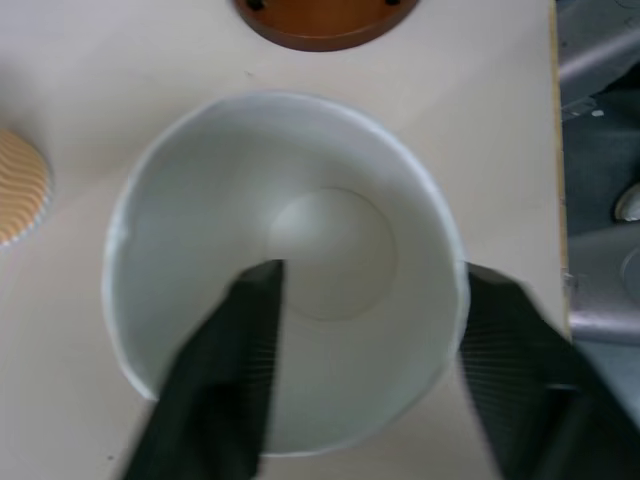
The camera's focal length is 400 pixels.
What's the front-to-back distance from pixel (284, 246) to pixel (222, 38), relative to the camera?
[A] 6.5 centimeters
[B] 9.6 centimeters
A
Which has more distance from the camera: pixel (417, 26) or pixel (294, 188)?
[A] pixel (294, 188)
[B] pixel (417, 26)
B
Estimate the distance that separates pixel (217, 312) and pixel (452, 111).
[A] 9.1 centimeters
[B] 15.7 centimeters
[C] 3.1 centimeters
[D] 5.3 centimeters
B
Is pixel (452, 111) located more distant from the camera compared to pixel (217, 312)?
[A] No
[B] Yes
B
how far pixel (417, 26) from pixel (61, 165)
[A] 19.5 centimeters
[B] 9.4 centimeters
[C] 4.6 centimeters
A
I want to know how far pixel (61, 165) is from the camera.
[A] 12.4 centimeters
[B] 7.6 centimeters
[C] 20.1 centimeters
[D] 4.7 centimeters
C
